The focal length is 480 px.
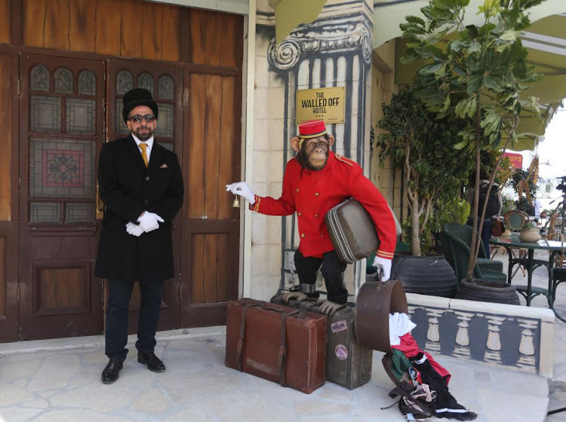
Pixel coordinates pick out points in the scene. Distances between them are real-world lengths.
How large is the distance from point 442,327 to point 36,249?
10.5ft

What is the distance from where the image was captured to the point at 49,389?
2914 mm

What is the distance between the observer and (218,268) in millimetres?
4297

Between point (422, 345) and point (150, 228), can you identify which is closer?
point (150, 228)

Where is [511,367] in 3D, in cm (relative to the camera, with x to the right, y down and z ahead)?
(165, 113, 349)

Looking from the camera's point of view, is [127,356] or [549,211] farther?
[549,211]

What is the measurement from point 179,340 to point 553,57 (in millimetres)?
4907

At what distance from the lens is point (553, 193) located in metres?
28.3

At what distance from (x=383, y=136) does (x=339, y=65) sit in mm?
1088

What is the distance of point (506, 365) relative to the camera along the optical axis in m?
3.50

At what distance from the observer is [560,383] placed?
337 centimetres

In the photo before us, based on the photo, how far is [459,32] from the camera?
3.61 meters

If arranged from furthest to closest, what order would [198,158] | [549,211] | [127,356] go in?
[549,211] > [198,158] > [127,356]

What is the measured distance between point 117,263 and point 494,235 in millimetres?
5950

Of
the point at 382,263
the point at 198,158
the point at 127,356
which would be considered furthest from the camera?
the point at 198,158

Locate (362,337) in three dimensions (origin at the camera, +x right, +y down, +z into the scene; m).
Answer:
(0.48, 0.76, 2.90)

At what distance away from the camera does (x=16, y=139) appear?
11.9ft

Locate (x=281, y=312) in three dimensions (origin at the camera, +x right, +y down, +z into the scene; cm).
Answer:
(-1, 65, 309)

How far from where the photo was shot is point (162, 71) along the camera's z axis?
13.1 feet

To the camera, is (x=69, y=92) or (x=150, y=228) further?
(x=69, y=92)

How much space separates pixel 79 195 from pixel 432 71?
2.92 metres

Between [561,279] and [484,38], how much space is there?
282 centimetres

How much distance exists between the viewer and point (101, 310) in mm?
3920
